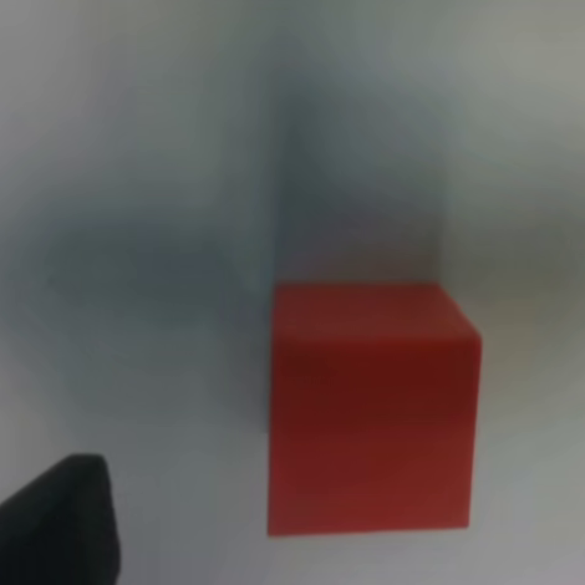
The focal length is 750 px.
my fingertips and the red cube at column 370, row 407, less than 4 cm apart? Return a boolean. true
